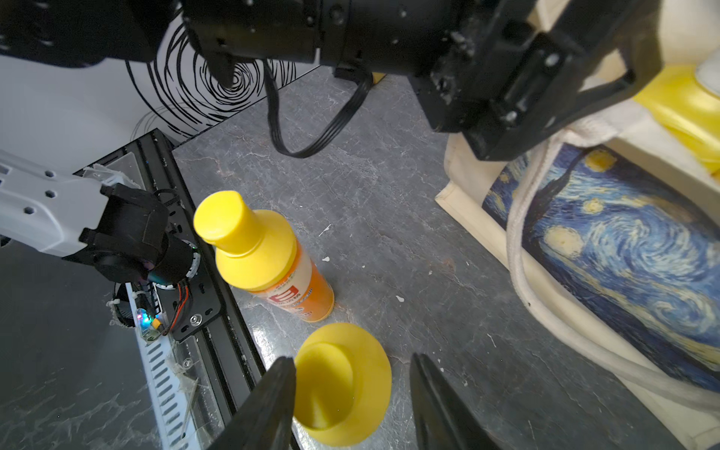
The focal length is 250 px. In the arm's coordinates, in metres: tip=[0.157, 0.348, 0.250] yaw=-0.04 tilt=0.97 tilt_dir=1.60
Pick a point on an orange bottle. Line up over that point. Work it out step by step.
Orange bottle: pixel (263, 263)
Spot straight below the gripper: (372, 370)
Gap right in the picture ≈ -0.060 m
Gap up in the picture ≈ 0.054 m
Picture right, in the arm's axes = (cos(yaw), sin(yaw)) = (cos(-0.04), sin(-0.04)) = (0.999, -0.040)
Picture up, in the arm's axes = (-sin(yaw), cos(yaw)) = (0.040, 0.999)
Move = gap right * picture right + gap up * picture up = -0.060 * (0.999, -0.040) + 0.054 * (0.040, 0.999) = (-0.058, 0.056) m
Target = tip + move = (0.157, 0.348) + (-0.058, 0.056) = (0.099, 0.404) m
Length of the move = sqrt((-0.058)^2 + 0.056^2) = 0.081 m
Lined up before the move (within 0.02 m)? 0.081 >= 0.02, so no
